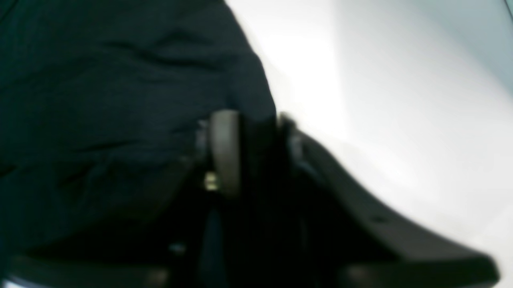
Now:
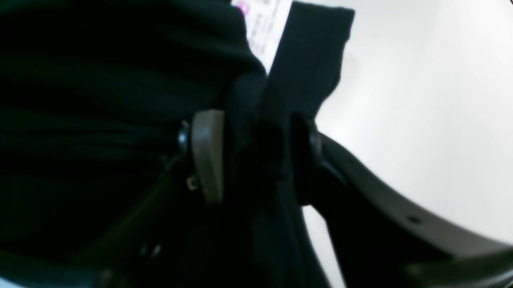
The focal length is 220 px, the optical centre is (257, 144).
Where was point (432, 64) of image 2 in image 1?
out of view
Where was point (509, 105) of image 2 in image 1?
out of view
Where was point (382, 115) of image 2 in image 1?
out of view
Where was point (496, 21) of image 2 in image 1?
out of view
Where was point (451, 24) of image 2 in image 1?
out of view
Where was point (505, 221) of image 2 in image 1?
out of view
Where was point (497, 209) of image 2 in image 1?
out of view
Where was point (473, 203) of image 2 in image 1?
out of view
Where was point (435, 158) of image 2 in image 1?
out of view
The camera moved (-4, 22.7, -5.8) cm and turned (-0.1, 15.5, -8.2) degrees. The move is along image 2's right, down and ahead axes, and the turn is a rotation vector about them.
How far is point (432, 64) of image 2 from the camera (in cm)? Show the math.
Match in image 1: out of view, so can't triangulate
Depth ≈ 18.2 cm
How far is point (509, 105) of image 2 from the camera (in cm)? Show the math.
Match in image 1: out of view, so can't triangulate
Depth ≈ 20.8 cm
